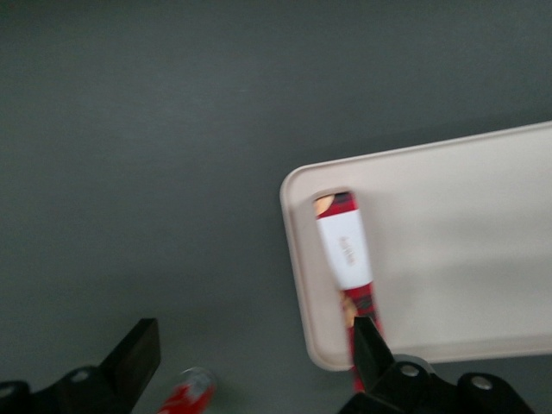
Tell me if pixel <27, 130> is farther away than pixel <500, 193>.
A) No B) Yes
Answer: B
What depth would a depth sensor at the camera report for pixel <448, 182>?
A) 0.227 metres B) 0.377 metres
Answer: B
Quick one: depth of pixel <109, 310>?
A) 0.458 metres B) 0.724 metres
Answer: A
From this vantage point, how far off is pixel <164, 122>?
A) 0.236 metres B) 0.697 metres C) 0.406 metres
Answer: C
